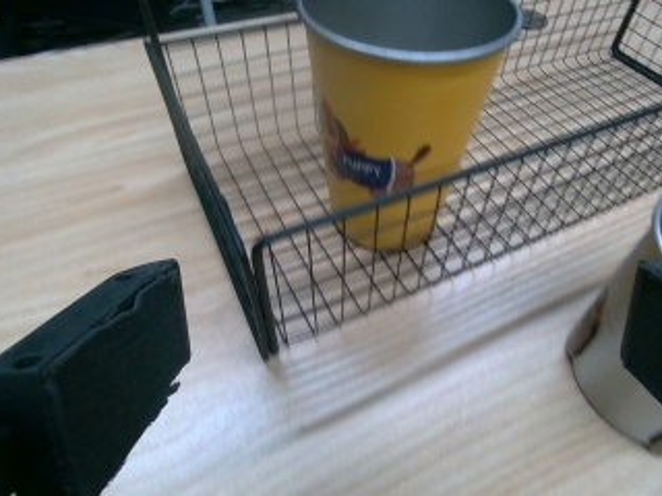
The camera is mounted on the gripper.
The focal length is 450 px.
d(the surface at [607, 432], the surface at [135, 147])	0.297 meters
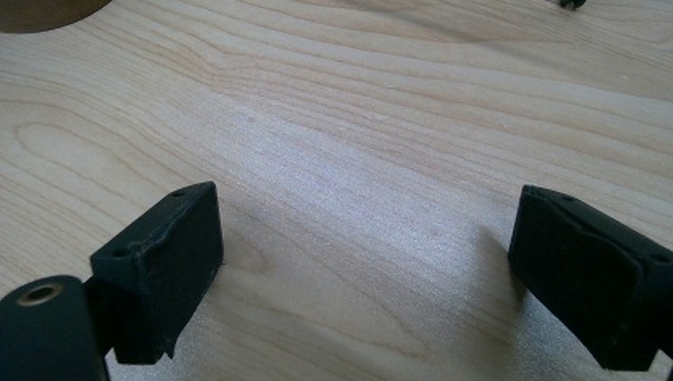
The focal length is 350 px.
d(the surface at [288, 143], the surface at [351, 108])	0.027 meters
